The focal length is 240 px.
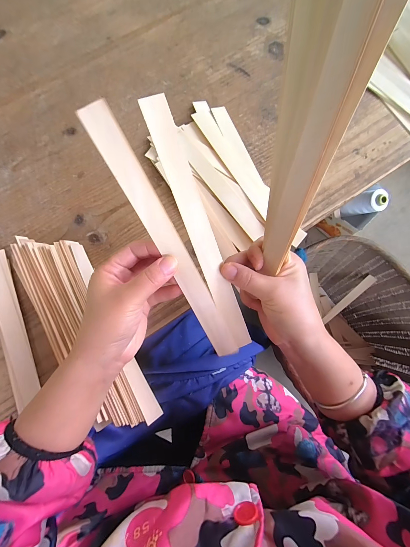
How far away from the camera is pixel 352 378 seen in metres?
0.23

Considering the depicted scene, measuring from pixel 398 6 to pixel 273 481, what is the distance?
0.43m

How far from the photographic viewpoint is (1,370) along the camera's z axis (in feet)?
1.01

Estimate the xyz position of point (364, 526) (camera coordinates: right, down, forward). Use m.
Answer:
(0.133, 0.212, 0.201)

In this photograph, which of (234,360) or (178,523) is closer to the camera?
(178,523)

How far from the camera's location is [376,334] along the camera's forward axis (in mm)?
664

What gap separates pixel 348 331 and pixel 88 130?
2.593ft

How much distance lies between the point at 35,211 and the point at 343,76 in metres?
0.39

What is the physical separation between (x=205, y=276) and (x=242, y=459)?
10.45 inches

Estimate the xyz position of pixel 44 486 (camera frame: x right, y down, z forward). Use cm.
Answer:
(-11.9, 15.7, 17.7)

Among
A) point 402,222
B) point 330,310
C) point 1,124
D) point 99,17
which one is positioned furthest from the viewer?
point 402,222

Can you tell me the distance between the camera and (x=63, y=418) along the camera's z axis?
0.636ft

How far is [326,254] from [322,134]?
1.672 ft

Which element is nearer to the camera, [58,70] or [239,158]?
[239,158]

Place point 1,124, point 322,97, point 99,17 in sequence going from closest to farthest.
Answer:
point 322,97
point 1,124
point 99,17

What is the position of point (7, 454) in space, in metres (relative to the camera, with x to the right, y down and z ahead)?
(-0.149, 0.136, 0.181)

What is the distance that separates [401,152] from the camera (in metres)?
0.36

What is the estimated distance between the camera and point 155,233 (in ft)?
0.69

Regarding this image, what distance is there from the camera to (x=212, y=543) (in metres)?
0.17

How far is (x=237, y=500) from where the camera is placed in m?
0.20

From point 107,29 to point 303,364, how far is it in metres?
0.61

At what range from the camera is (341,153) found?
1.168 ft

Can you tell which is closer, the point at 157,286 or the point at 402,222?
the point at 157,286
